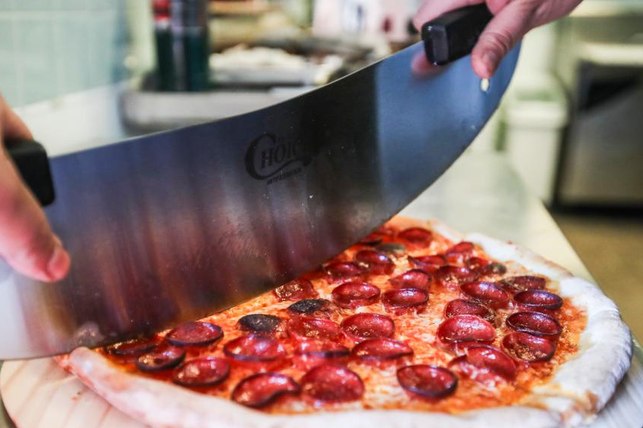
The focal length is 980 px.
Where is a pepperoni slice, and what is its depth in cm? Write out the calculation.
Pixel: (264, 389)
Opposite edges: (230, 396), (297, 383)
Apparent size = √((297 − 230)² + (396 − 383)²) = 68 px
Physical size ≈ 3.7 cm
Distance = focal length × physical size / apparent size = 980 × 3.7 / 68 = 53.3 cm
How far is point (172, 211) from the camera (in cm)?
56.7
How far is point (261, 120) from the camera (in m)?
0.592
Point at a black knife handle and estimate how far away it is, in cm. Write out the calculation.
Pixel: (32, 167)
Opposite edges: (17, 140), (51, 201)
Apparent size = √((51 − 17)² + (201 − 140)²) = 70 px
Physical size ≈ 3.4 cm
Distance = focal length × physical size / apparent size = 980 × 3.4 / 70 = 47.6 cm
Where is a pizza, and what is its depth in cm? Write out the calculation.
Pixel: (379, 357)
Opposite edges: (71, 371), (624, 330)
Apparent size = √((624 − 71)² + (371 − 330)²) = 555 px
Physical size ≈ 32.5 cm
Distance = focal length × physical size / apparent size = 980 × 32.5 / 555 = 57.4 cm
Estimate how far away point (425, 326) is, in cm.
62.6
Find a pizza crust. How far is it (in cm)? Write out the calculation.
Pixel: (391, 426)
Opposite edges: (100, 395), (626, 363)
Apparent size = √((626 − 100)² + (395 − 363)²) = 527 px
Physical size ≈ 27.6 cm
Distance = focal length × physical size / apparent size = 980 × 27.6 / 527 = 51.3 cm
